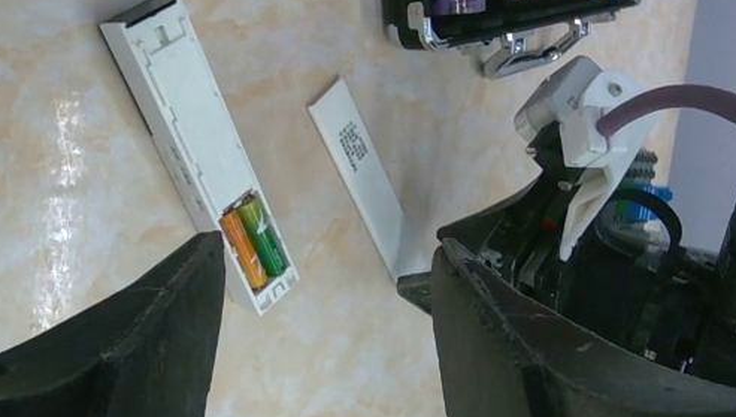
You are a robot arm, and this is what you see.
Farther one, the point at (187,30) or the point at (373,402)?
the point at (373,402)

how much deeper in the frame is the point at (314,354) than the point at (105,229)
Measure in cm.
11.2 cm

Let me know the depth of the point at (562,96). Measure in cm.
27.0 cm

Does the point at (187,141) sit beyond the 10 cm mark from the camera?
yes

Check: the point at (203,48) nearer than 62 cm to camera?
yes

Please estimate how far the point at (187,30) lies from the point at (105,229). Measure in cm.
9.0 cm

